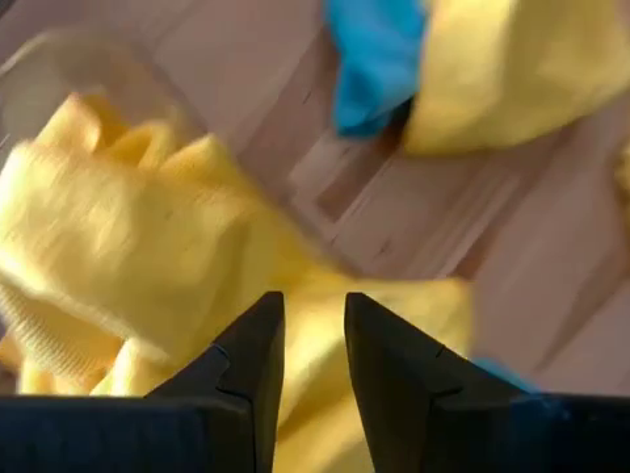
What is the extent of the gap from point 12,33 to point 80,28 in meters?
0.037

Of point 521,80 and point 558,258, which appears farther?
point 558,258

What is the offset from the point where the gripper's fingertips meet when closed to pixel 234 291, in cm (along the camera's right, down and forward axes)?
(-3.5, 0.2, 6.3)

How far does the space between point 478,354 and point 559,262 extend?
3.73 inches

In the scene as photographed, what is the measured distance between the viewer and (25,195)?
0.142 metres

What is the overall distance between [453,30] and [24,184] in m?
0.227

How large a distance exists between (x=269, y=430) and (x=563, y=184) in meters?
0.332

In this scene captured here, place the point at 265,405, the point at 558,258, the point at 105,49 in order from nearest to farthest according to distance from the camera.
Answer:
the point at 265,405 < the point at 105,49 < the point at 558,258

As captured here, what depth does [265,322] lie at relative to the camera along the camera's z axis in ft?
0.277

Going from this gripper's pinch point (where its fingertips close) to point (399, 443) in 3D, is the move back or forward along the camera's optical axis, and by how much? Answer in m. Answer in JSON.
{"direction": "back", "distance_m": 0.039}

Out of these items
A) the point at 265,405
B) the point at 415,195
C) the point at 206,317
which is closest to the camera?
the point at 265,405

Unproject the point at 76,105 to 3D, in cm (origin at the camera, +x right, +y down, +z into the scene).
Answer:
(-10.0, -5.5, 17.0)

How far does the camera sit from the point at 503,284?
322mm

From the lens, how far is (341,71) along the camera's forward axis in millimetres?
255

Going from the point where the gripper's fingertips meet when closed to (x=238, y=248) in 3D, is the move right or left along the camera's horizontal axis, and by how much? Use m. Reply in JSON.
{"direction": "left", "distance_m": 0.032}

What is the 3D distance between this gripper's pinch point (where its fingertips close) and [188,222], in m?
0.072

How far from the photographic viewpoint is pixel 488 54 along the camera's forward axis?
23.6cm

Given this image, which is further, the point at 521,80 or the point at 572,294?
the point at 572,294

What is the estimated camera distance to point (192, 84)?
0.833 feet

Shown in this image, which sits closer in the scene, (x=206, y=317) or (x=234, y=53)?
(x=206, y=317)

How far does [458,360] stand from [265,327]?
1.36 inches

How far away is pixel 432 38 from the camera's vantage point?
0.251 meters

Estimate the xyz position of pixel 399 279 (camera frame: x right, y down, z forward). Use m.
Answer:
(0.058, 0.029, 0.298)

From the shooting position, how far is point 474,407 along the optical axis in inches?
2.00

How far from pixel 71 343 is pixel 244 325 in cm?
12.6

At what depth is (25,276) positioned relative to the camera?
0.141 m

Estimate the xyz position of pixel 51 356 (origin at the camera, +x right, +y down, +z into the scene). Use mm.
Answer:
(-110, 50, 168)
